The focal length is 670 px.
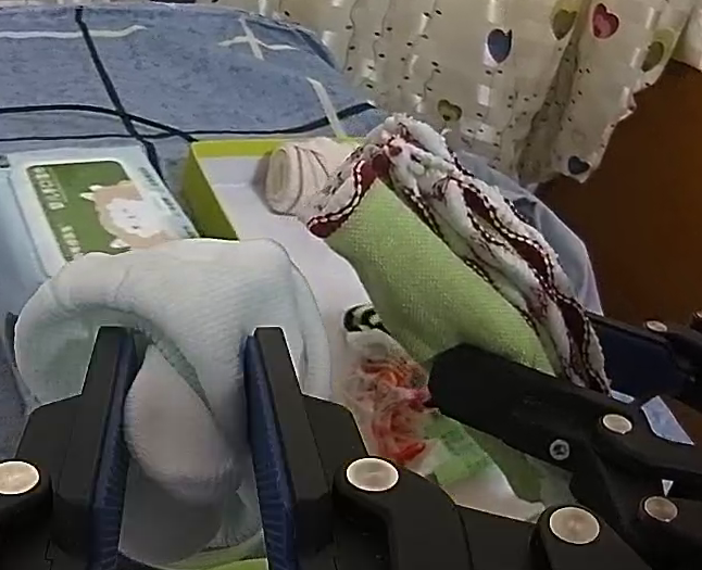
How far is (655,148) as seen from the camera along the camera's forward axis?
3.279 feet

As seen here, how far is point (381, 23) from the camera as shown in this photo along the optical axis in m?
0.774

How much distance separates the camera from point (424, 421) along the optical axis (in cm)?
30.2

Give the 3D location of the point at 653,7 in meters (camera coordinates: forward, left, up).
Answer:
(0.840, -0.461, 0.368)

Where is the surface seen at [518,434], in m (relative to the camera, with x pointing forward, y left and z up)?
(0.147, -0.039, -0.034)

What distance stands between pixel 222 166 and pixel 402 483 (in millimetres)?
356

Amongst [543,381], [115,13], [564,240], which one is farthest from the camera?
[564,240]

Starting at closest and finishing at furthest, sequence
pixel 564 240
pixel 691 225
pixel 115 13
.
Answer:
pixel 115 13 < pixel 564 240 < pixel 691 225

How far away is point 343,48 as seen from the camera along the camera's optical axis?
0.723 metres

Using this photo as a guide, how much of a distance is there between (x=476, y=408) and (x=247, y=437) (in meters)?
0.064

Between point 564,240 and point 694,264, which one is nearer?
point 564,240

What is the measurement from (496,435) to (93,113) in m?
0.398

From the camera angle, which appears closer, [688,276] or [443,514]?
[443,514]

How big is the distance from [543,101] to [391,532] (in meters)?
1.014

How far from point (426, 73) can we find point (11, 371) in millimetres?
749

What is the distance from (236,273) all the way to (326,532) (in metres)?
0.063

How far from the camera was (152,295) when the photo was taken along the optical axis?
0.114 metres

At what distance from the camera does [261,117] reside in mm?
511

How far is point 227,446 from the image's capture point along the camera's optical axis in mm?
113

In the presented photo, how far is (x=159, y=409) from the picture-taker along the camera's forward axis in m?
0.108

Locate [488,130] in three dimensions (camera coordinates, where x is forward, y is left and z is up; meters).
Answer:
(0.952, -0.208, 0.217)

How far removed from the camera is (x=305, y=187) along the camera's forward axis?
1.309 ft

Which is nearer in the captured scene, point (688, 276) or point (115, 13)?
point (115, 13)
